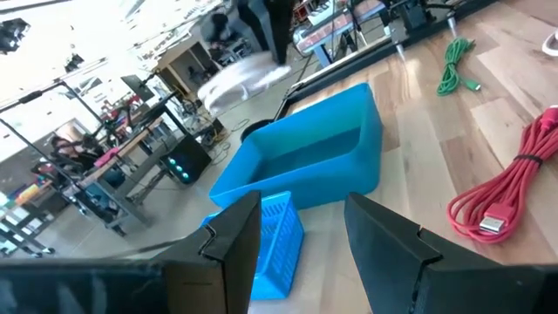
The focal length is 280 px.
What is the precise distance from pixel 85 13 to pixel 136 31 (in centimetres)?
63.5

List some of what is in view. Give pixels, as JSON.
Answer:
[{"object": "bin", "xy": [304, 166]}]

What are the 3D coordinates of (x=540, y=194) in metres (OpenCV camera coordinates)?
(0.208, 0.028, 0.225)

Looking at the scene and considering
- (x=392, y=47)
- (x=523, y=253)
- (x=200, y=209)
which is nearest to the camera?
(x=523, y=253)

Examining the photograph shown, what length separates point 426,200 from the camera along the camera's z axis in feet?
0.933

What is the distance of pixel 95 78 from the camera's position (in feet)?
12.667

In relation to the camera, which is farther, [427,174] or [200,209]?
[200,209]

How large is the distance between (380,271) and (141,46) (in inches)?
197.50

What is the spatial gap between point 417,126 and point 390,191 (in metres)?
0.119

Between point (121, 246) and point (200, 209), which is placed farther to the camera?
point (121, 246)

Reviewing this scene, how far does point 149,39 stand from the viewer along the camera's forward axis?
169.76 inches

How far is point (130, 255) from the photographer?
2.764 metres

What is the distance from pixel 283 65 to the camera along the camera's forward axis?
333 millimetres

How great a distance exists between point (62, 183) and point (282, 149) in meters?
3.373

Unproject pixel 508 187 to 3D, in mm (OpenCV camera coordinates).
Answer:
(192, 23, 236)

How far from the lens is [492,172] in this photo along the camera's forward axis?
26.5 cm

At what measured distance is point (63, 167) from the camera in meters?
2.818

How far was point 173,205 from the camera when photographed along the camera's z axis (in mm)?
3174
